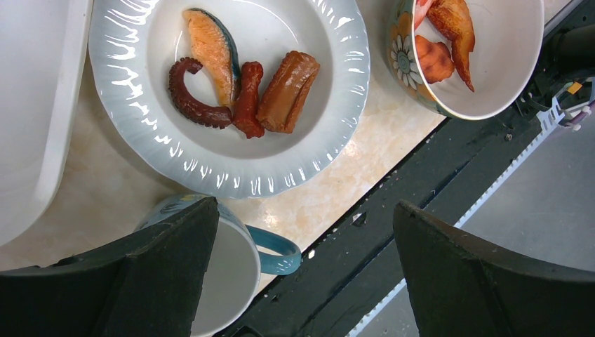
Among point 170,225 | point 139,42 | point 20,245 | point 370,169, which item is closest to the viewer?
point 170,225

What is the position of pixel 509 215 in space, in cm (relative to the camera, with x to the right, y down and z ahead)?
(28.7, 6.5, 41.6)

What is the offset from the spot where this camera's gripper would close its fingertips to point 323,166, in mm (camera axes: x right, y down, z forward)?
(19, -22, 117)

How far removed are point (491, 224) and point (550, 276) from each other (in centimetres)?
40.6

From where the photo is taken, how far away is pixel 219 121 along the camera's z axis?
24.5 centimetres

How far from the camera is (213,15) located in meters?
0.239

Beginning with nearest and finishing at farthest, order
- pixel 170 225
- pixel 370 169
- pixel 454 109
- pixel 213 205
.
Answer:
pixel 170 225 < pixel 213 205 < pixel 454 109 < pixel 370 169

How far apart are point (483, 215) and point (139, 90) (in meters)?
0.418

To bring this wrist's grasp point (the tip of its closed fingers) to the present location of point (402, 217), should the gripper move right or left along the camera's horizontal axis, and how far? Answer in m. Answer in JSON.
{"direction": "right", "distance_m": 0.045}

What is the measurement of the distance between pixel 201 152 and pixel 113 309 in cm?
17.7

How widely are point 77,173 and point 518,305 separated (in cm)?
28.4

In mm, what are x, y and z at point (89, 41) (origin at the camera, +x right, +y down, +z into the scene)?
(-136, -81, 191)

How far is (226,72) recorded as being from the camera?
0.246 metres

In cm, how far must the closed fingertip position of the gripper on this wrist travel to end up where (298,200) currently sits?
15.9

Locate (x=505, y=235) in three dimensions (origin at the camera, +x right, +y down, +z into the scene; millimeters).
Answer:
(285, 94, 421)

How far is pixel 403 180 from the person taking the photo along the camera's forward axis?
0.347 meters

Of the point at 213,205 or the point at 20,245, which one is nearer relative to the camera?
the point at 213,205

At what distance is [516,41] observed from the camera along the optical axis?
29.7 cm

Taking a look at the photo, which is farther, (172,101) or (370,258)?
(370,258)

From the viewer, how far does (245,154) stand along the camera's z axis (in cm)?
25.5

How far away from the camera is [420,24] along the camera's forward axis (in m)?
0.309

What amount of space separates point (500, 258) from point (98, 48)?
240mm

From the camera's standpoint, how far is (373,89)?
0.316 metres

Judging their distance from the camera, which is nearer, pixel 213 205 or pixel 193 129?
pixel 213 205

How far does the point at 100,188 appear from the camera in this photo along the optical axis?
24.4 centimetres

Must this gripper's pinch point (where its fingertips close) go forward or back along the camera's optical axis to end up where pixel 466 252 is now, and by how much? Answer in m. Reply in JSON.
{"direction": "back", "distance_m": 0.065}
